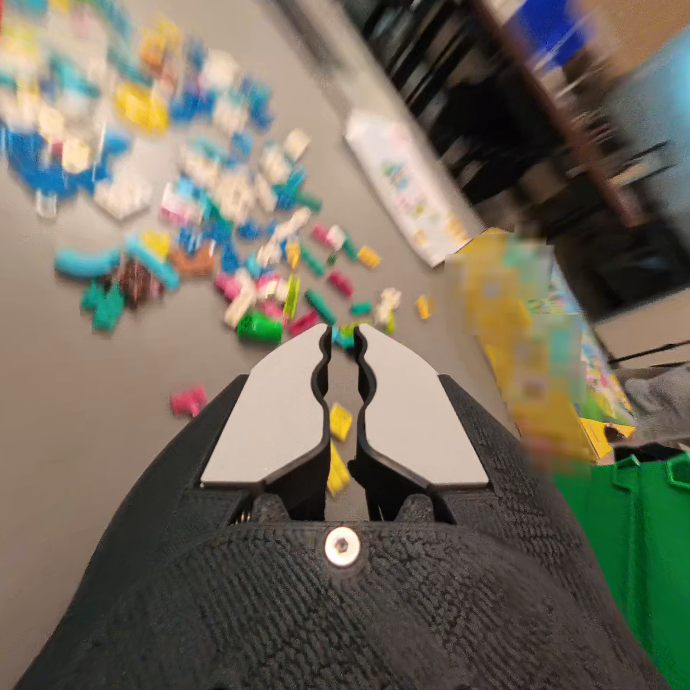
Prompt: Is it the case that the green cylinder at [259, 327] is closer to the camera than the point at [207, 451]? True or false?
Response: false

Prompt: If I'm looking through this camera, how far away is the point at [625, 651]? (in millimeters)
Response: 42mm

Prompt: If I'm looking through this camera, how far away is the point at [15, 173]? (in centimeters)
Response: 14.8cm

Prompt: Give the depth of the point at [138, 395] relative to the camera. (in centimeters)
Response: 14.4cm

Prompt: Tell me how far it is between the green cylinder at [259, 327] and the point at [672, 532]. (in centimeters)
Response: 24.7cm

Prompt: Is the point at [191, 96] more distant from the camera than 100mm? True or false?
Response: true

